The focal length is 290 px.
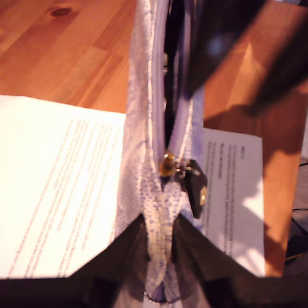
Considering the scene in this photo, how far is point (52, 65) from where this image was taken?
0.35 metres

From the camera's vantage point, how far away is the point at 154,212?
0.12 m

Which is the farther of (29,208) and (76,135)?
(76,135)

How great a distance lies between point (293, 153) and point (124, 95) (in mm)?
192

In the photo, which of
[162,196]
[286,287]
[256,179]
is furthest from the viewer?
[256,179]

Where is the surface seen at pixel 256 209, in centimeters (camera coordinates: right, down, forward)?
(9.5, 5.1, 26.8)

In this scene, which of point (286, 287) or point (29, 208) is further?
point (29, 208)

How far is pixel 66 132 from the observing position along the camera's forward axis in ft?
0.99

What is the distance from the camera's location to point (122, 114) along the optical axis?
320mm

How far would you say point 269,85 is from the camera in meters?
0.11

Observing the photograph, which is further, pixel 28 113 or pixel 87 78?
pixel 87 78

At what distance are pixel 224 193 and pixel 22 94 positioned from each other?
0.805ft

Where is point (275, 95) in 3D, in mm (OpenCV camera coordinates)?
(47, -22, 113)

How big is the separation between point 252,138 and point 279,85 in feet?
0.68

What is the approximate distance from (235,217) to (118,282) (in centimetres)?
20.6

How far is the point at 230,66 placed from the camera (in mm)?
368

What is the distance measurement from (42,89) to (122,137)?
0.11 meters

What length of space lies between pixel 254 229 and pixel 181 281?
0.17 m

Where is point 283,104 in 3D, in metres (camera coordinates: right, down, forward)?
(0.149, -0.057, 0.339)

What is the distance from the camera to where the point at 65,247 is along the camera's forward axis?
0.24m

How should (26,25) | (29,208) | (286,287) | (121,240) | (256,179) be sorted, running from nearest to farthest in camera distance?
(286,287)
(121,240)
(29,208)
(256,179)
(26,25)

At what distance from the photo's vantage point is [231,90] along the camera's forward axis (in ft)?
1.14

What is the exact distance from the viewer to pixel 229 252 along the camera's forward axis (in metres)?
0.25
